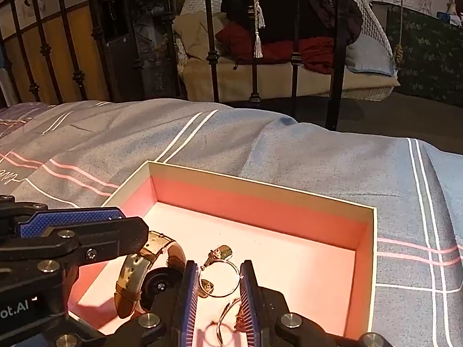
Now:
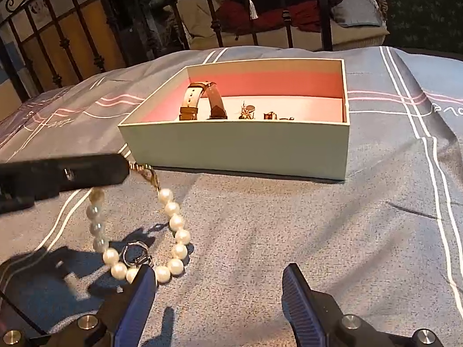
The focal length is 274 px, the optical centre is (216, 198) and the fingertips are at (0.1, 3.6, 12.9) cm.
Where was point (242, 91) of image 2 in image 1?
[220, 211]
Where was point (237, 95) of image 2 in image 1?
[211, 215]
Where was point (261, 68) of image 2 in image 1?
[253, 193]
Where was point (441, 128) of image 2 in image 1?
out of view
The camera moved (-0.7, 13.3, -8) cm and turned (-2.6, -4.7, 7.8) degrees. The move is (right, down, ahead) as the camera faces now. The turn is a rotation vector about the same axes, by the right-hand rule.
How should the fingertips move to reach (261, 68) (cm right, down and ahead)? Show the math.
Same point in image 1: (253, 193)
Lens distortion: too large to triangulate
Depth: about 29.3 cm
Right of the camera: about 5.3 cm
Down from the camera: about -15.2 cm
From the fingertips = (right, down, depth) - fingertips = (5.3, -15.2, 29.3) - (0.1, 3.6, 12.9) = (5.2, -18.8, 16.4) cm
Would the fingertips close on that exact spot? no
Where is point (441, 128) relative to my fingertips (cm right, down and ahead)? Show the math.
Same point in image 1: out of view, so can't triangulate
Depth: about 19.0 cm
Right of the camera: about 21.6 cm
Down from the camera: about -6.7 cm
From the fingertips = (right, down, depth) - fingertips = (21.6, -6.7, 19.0) - (0.1, 3.6, 12.9) = (21.5, -10.3, 6.1) cm
Would the fingertips close on that exact spot? no
